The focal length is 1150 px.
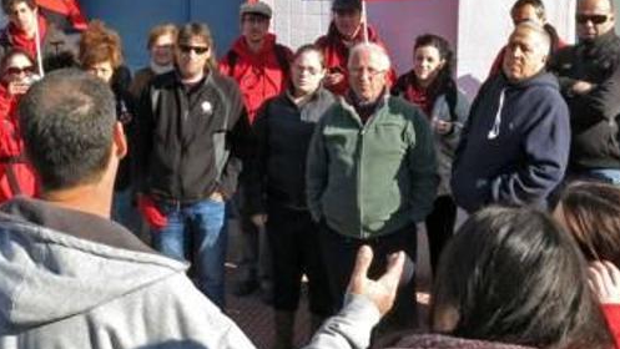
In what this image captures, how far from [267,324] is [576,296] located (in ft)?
17.1

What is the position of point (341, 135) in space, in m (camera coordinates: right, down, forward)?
(0.16, -0.20, 5.82)

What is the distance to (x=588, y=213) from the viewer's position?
117 inches

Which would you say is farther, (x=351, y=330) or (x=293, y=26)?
(x=293, y=26)

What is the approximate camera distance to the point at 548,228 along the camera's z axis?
2.20 meters

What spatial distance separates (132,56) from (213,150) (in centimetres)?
365

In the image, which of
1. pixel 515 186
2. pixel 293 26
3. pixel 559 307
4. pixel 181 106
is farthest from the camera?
pixel 293 26

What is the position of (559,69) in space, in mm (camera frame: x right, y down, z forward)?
(1428, -603, 6574)

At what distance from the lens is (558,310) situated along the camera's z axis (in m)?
2.13

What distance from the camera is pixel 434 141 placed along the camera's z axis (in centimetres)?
595

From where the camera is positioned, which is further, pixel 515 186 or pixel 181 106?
pixel 181 106

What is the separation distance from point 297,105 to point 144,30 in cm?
374

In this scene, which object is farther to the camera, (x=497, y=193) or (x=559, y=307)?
(x=497, y=193)

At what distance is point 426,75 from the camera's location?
684 centimetres

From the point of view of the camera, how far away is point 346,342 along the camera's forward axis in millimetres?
2457

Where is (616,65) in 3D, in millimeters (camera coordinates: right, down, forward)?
(1649, -587, 6172)

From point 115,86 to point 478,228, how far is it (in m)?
4.88

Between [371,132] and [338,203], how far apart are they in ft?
1.29

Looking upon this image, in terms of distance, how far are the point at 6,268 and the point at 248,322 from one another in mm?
5045

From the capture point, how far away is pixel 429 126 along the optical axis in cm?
586

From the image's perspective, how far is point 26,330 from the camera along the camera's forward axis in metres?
2.36

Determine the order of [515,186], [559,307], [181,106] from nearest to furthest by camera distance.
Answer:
[559,307], [515,186], [181,106]

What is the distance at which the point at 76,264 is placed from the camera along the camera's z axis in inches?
90.9
